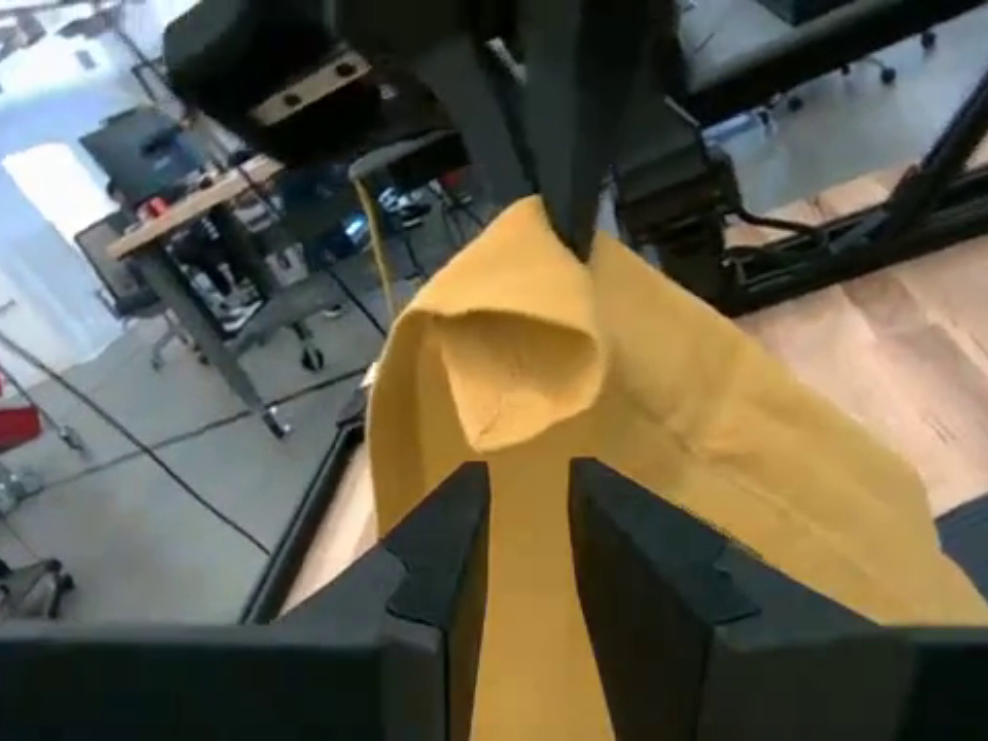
[request] Fingertips to the cloth seen at (x=556, y=361): how far? Give it in meters. Leave out the unit.
[reply] 0.024
